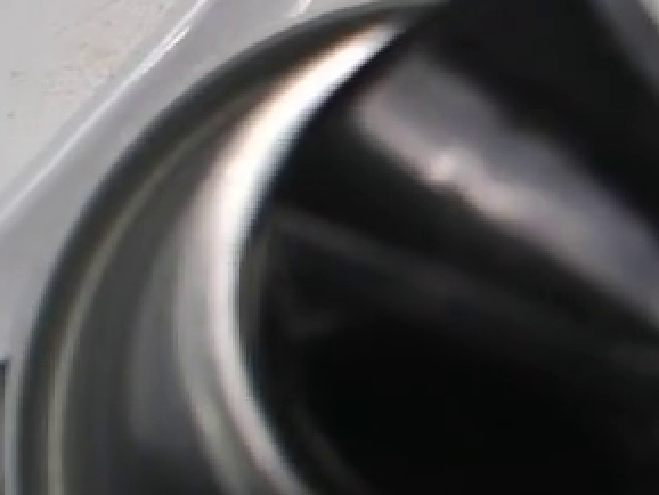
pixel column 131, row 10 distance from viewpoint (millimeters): 259
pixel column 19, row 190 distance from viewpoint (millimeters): 232
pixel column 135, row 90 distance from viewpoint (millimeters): 241
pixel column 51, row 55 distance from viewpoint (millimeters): 256
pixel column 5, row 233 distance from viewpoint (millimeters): 226
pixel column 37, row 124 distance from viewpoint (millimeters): 247
